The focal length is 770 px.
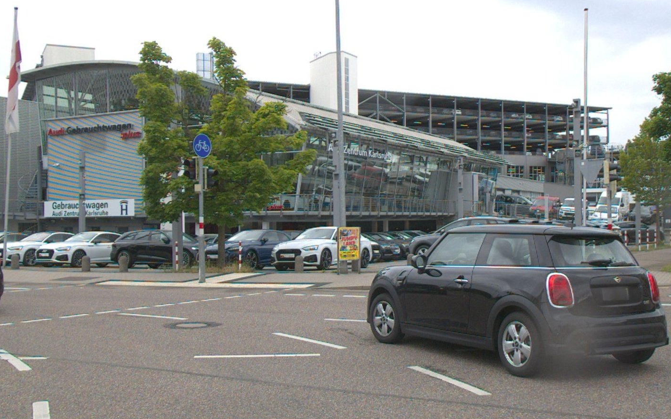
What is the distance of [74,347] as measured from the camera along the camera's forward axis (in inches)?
366

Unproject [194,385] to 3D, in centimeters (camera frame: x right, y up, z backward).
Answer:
(-128, -153, -701)

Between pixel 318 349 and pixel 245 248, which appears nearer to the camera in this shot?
pixel 318 349

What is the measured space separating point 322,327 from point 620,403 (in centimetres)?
546

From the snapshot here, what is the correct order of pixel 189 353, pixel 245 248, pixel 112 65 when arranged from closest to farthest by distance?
pixel 189 353 → pixel 245 248 → pixel 112 65

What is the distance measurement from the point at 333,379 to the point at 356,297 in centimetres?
857

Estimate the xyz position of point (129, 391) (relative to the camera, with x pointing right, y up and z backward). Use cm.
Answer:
(-184, -155, -690)

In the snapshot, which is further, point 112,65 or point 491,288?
point 112,65

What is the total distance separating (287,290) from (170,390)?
10.9m

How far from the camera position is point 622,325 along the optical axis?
22.3ft

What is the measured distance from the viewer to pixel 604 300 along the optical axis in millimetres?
6818

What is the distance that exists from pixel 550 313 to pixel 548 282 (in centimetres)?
28

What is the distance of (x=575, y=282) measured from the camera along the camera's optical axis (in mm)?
6842

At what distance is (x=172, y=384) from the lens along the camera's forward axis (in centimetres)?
708

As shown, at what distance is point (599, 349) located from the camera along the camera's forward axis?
6667mm

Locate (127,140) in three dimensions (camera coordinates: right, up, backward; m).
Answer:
(-13.39, 4.28, -49.90)

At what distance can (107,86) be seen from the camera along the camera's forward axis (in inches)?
1988

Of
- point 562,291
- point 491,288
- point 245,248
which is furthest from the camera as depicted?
point 245,248

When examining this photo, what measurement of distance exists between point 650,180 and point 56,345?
34696 millimetres

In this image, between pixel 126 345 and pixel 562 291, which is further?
pixel 126 345

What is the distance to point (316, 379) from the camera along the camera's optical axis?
7247mm

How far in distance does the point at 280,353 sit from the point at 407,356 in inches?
57.3

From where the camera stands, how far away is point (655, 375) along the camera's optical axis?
7.33 meters
